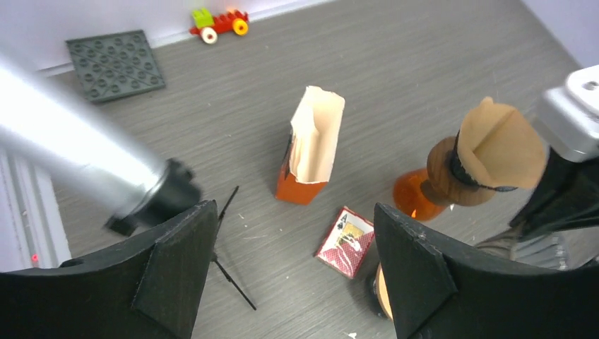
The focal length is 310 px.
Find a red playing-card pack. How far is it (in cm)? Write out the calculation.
Pixel: (348, 241)
Opposite edges: (333, 268), (361, 217)
Apparent size = √((361 - 333)² + (268 - 217)²) = 58 px
Real size ≈ 9.2 cm
Depth = focal length · real size / apparent size = 310 · 9.2 / 58 = 49.2 cm
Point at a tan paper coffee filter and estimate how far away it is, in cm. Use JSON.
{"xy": [497, 145], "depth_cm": 37.6}
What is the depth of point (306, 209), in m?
0.508
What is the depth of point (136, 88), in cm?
53.1
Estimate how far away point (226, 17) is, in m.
0.604
